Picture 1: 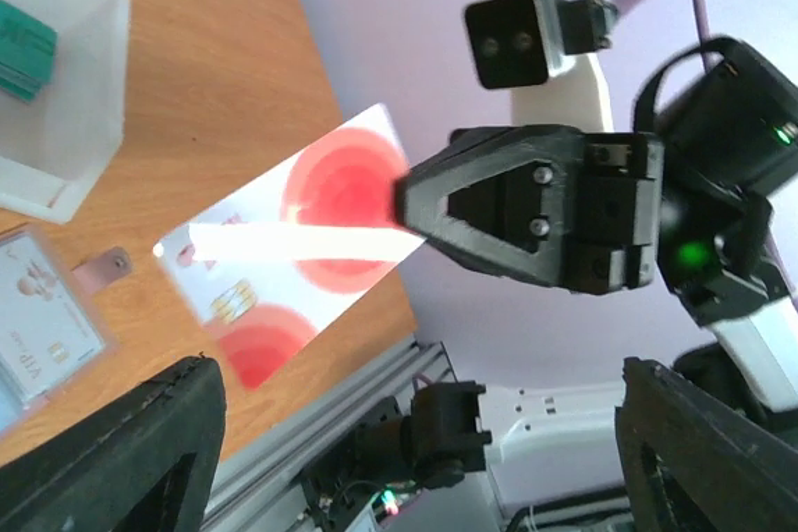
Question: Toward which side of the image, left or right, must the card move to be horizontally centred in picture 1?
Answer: right

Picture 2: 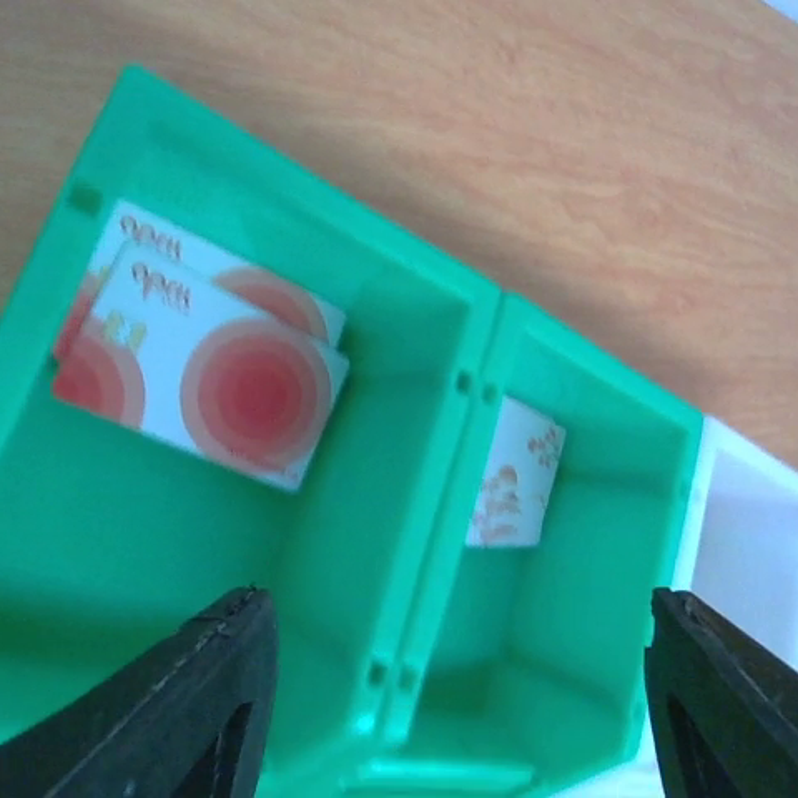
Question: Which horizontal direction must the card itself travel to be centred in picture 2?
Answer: right

